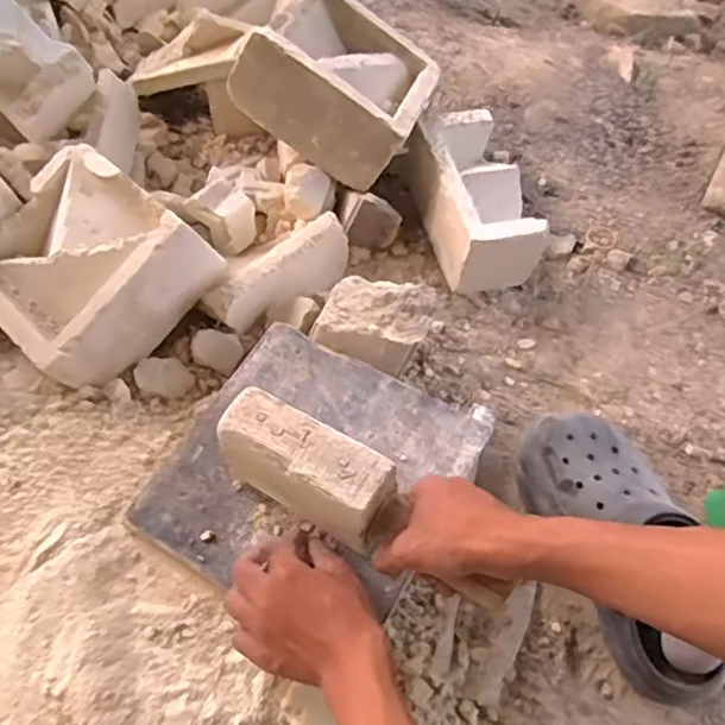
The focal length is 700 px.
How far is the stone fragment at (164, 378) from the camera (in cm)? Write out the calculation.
Opposite edges: (133, 377), (195, 377)
Physical size ≈ 6.5 cm
Apparent size = 195 - 133 = 62 px
Depth = focal length · physical size / apparent size = 700 · 6.5 / 62 = 73.4 cm
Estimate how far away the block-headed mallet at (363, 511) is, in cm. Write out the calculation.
Opposite edges: (221, 414), (511, 588)
Physical size ≈ 26.5 cm
Apparent size = √((511 - 221)² + (588 - 414)²) = 338 px
Depth = focal length · physical size / apparent size = 700 · 26.5 / 338 = 54.9 cm
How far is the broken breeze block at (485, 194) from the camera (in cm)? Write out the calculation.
Opposite edges: (432, 112), (505, 288)
Physical size ≈ 23.5 cm
Apparent size = √((505 - 432)² + (288 - 112)²) = 191 px
Depth = focal length · physical size / apparent size = 700 · 23.5 / 191 = 86.1 cm
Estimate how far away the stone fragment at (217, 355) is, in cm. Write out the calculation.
Opposite edges: (191, 338), (241, 359)
Physical size ≈ 5.9 cm
Apparent size = √((241 - 191)² + (359 - 338)²) = 54 px
Depth = focal length · physical size / apparent size = 700 · 5.9 / 54 = 76.5 cm
